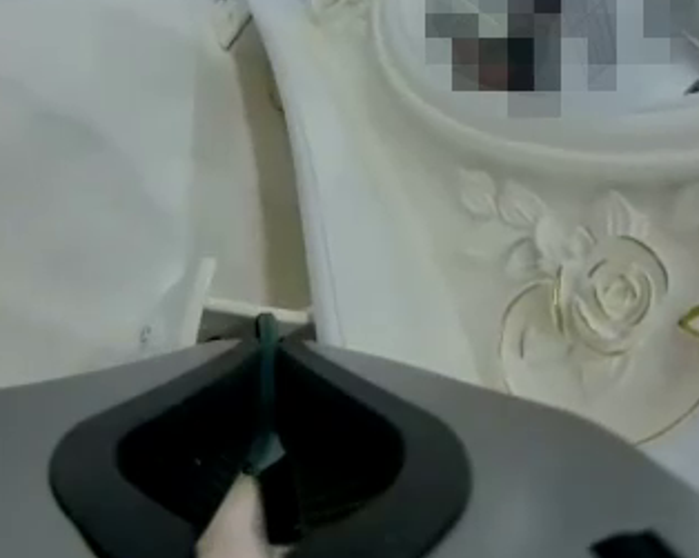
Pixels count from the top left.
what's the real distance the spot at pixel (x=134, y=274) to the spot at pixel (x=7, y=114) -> ~0.143 meters
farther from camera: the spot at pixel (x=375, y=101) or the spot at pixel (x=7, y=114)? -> the spot at pixel (x=375, y=101)
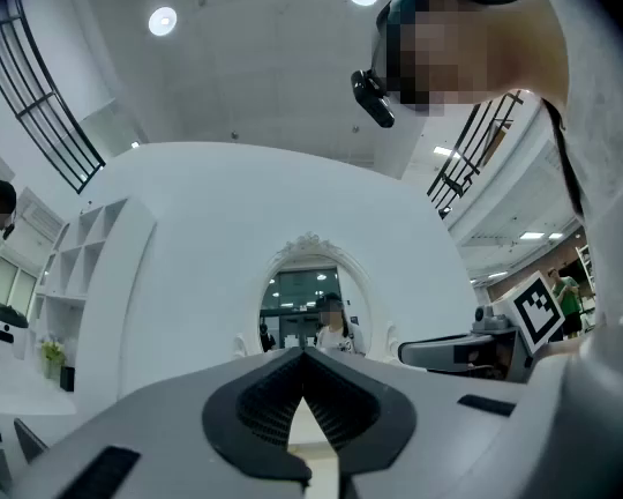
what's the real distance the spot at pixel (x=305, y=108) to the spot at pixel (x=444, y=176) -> ~3.292 meters
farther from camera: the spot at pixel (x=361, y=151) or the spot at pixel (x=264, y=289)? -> the spot at pixel (x=361, y=151)
